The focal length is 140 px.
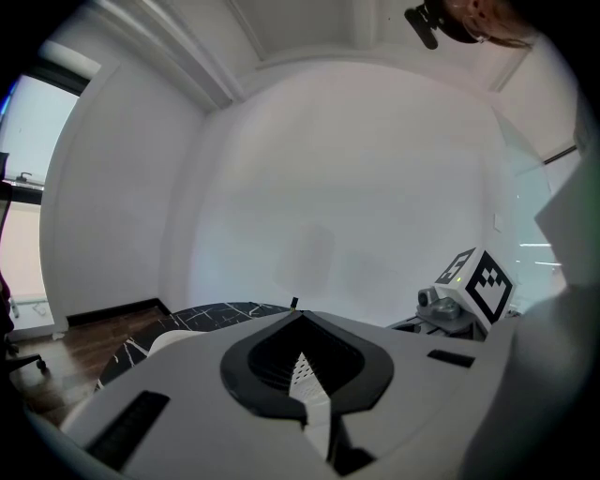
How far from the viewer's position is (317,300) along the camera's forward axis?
2.075 ft

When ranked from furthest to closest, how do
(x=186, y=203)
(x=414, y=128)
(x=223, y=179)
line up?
(x=186, y=203)
(x=223, y=179)
(x=414, y=128)

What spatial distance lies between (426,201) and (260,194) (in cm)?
83.1

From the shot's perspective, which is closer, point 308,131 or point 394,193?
point 394,193

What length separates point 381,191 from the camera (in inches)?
22.78

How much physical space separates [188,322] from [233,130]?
115.5 cm

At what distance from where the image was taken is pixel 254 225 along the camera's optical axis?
2.385 ft

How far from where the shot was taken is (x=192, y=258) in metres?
0.85

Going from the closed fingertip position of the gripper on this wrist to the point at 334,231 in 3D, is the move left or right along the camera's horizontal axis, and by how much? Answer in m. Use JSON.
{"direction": "right", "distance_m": 0.143}

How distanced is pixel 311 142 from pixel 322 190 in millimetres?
288

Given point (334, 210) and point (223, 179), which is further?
point (223, 179)

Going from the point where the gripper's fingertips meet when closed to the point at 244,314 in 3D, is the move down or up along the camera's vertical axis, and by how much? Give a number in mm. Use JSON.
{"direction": "down", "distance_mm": 238}

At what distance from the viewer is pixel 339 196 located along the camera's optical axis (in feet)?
2.05

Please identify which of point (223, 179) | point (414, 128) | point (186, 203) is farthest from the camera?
point (186, 203)

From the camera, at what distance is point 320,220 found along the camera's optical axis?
64.4cm

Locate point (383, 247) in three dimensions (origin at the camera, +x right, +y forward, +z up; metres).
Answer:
(0.365, 0.571, -0.032)

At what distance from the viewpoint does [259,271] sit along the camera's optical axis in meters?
0.71

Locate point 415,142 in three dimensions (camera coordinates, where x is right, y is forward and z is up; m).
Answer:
(0.598, 0.529, 0.505)

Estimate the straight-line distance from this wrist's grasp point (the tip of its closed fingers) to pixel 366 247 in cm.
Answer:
55.6

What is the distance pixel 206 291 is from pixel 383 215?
1111mm

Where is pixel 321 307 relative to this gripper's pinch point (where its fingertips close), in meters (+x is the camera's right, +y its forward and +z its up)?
(0.088, 0.517, -0.270)

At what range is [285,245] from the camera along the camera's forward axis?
2.220 ft

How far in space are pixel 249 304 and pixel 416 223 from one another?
2.758 ft

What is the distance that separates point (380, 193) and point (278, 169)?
20.53 inches

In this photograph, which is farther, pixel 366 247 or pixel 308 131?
pixel 308 131

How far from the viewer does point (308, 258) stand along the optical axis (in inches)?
14.69

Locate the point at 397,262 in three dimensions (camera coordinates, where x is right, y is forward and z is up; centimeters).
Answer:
(42.6, 55.3, -9.9)
